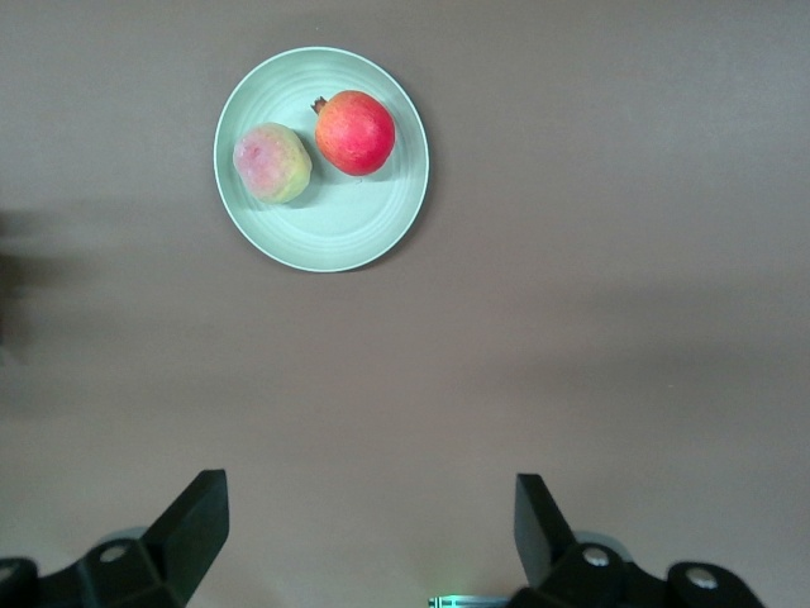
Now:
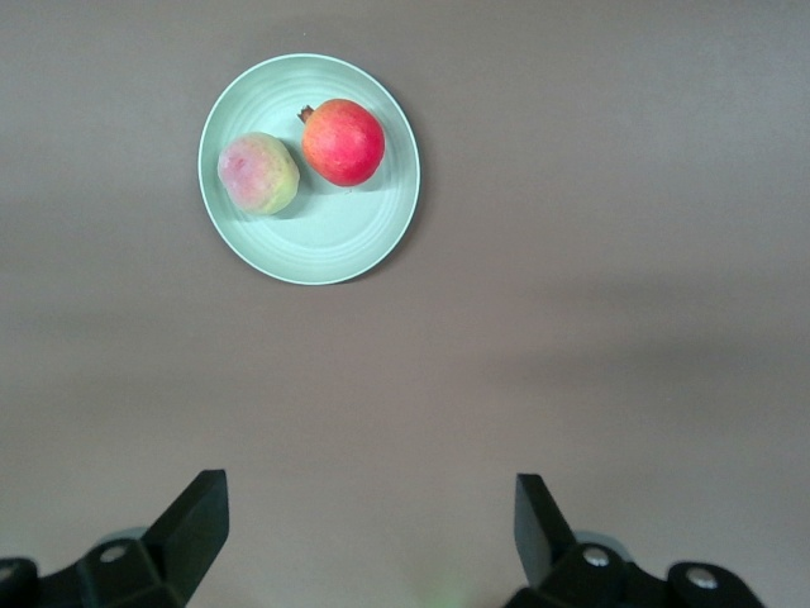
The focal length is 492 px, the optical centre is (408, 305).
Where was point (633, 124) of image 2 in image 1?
[636, 117]
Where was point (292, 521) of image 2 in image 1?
[301, 506]
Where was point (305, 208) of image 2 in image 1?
[317, 197]
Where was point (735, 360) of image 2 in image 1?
[735, 348]
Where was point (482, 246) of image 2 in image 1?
[489, 235]
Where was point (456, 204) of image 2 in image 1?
[463, 194]
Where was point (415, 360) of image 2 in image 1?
[423, 347]
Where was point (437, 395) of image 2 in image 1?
[443, 382]
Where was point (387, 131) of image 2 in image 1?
[397, 122]
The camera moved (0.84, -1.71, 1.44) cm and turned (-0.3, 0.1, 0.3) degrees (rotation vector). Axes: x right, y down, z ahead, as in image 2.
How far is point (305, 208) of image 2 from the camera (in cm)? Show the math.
In image 1: (317, 197)
Lens distortion: small
With the camera's turn undone = (317, 197) rotated by (0.3, -0.1, -0.3) degrees = (315, 195)
Disparity in y = 195 − 208 = -13 px
Pixels from centre = 195 − 305 = -110 px
Depth = (focal length × move down − pixels from centre × move ahead) ÷ disparity = (492 × (-1.71) − (-110) × 1.44) ÷ (-13) = (-841.32 − (-158.4)) ÷ (-13) = -682.92 ÷ (-13) = 52.5 cm
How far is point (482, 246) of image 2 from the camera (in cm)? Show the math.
In image 1: (489, 235)
Lens distortion: small
With the camera's turn undone = (489, 235) rotated by (0.3, -0.1, -0.3) degrees = (488, 232)
Disparity in y = 232 − 246 = -14 px
Pixels from centre = 232 − 305 = -73 px
Depth = (focal length × move down − pixels from centre × move ahead) ÷ disparity = (492 × (-1.71) − (-73) × 1.44) ÷ (-14) = (-841.32 − (-105.12)) ÷ (-14) = -736.2 ÷ (-14) = 52.6 cm
